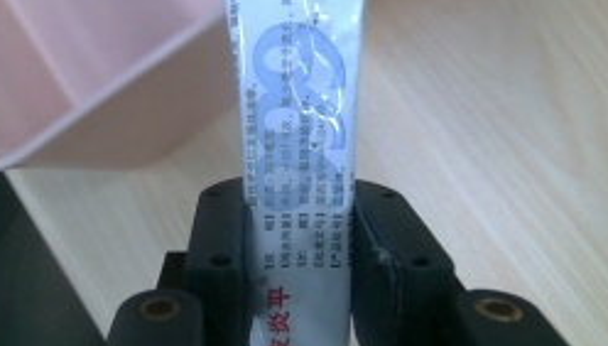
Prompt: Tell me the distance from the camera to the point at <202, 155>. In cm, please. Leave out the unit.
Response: 26.9

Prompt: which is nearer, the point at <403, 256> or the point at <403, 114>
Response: point at <403, 256>

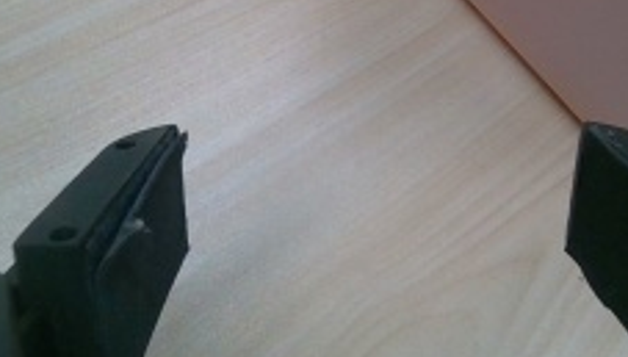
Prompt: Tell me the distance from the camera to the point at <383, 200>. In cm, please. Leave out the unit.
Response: 18.8

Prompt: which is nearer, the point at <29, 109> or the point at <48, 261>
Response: point at <48, 261>

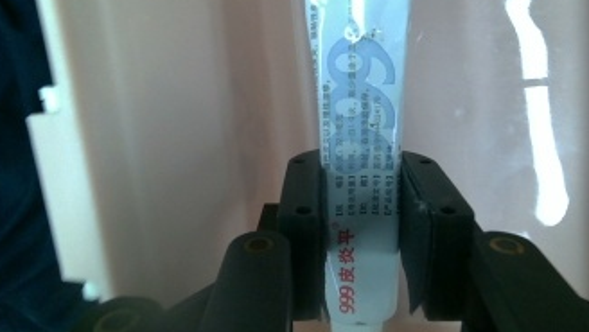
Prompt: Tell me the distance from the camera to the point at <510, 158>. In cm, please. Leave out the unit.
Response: 16.7

